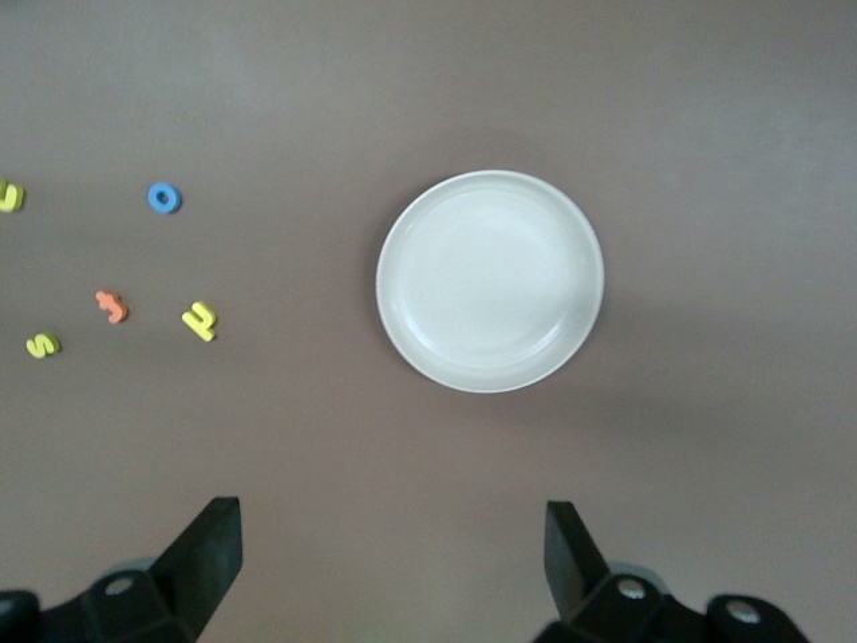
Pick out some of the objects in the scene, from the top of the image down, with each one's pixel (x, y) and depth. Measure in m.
1. blue letter o: [164, 198], 0.462 m
2. white plate: [490, 280], 0.474 m

